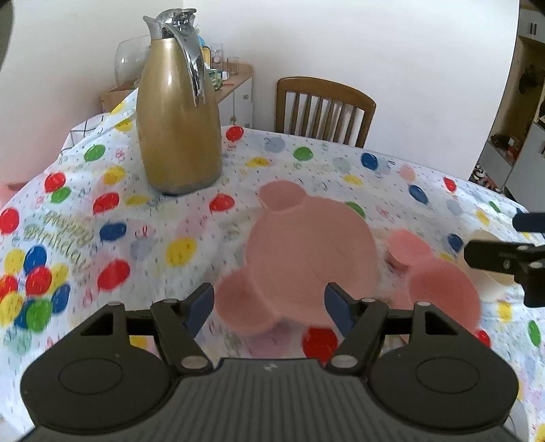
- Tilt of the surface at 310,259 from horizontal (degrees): 1°
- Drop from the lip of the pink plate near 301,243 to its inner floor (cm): 2.5 centimetres
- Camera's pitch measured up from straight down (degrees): 45°
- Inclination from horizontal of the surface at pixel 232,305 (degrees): 20°
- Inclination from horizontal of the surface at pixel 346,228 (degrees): 32°
